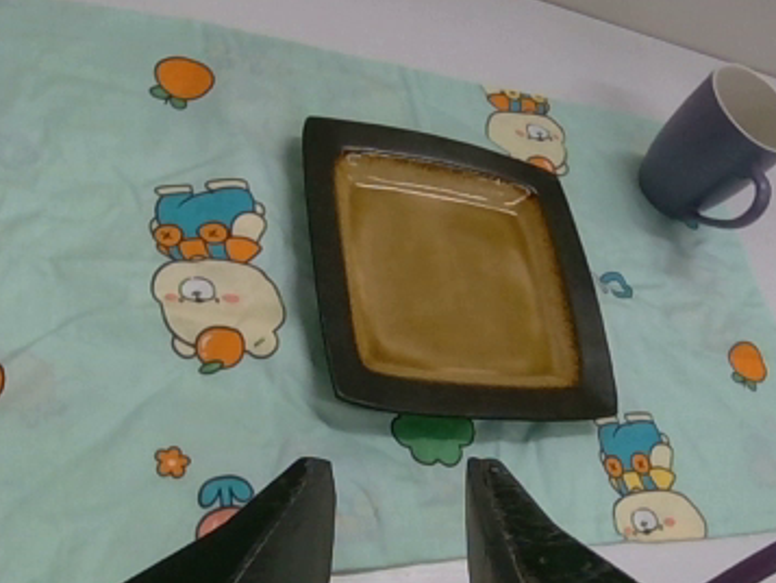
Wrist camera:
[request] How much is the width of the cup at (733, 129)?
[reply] 7.9 centimetres
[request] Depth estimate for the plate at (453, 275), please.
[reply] 53.9 centimetres
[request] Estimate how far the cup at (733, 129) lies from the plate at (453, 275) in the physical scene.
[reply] 23.2 centimetres
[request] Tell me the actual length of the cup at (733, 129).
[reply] 11.6 centimetres
